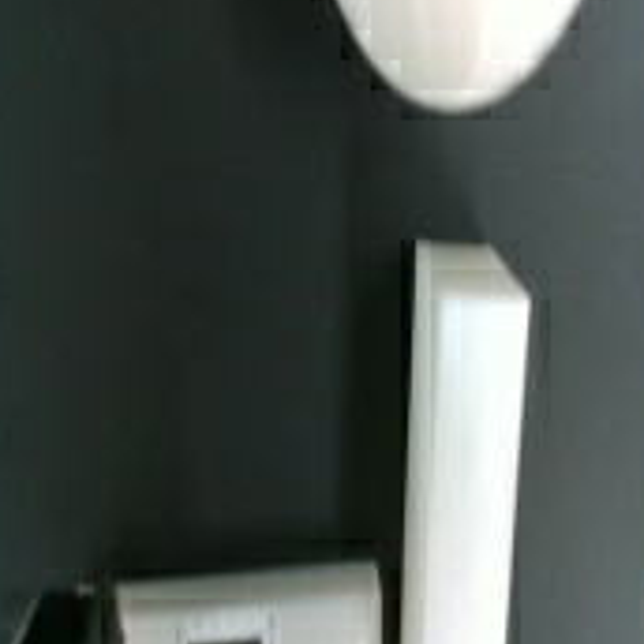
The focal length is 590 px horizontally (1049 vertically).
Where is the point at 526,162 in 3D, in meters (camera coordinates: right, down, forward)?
(0.054, -0.024, 0.156)

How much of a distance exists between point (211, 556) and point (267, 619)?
0.020 meters

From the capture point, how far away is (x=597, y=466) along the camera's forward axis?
6.66 inches

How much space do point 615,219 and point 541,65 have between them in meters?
0.032

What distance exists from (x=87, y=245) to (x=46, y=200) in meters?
0.012

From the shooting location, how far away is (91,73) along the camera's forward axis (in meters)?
0.150

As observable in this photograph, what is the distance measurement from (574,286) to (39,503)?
151 millimetres

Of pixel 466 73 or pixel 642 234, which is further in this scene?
pixel 642 234

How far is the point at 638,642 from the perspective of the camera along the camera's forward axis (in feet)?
0.583

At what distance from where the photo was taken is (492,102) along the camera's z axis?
153 millimetres

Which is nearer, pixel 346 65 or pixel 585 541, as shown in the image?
pixel 346 65

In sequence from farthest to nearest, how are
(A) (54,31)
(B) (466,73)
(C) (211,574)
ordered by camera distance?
(C) (211,574), (A) (54,31), (B) (466,73)

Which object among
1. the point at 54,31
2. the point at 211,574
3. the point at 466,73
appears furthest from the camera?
the point at 211,574

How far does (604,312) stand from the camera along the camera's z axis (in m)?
0.162

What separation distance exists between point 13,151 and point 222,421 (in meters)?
0.065

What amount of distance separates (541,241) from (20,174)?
136 mm

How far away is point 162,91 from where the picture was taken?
15.1cm

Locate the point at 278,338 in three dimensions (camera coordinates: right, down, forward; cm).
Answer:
(-1.2, 0.3, 16.1)

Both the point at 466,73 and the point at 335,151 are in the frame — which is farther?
the point at 335,151

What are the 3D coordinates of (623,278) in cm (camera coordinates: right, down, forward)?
(8.4, -0.7, 16.1)

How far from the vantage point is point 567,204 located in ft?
0.517

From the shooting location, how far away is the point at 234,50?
0.491 ft

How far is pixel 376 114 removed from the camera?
15.3 cm
